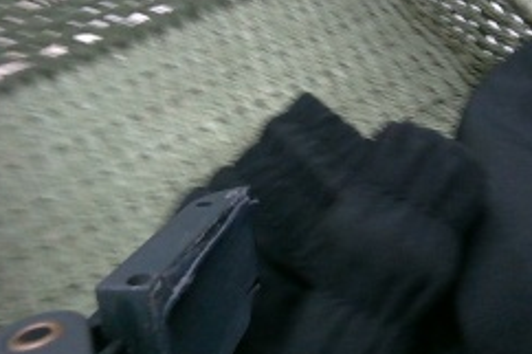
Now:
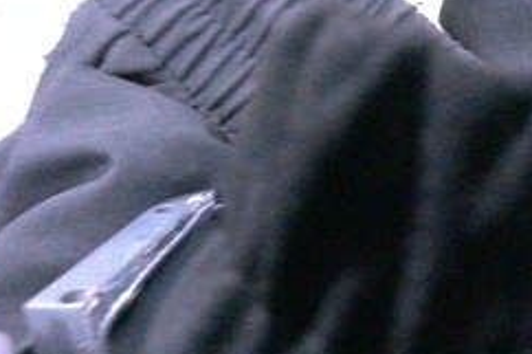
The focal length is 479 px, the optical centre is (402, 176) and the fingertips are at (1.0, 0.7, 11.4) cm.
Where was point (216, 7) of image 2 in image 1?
[278, 152]
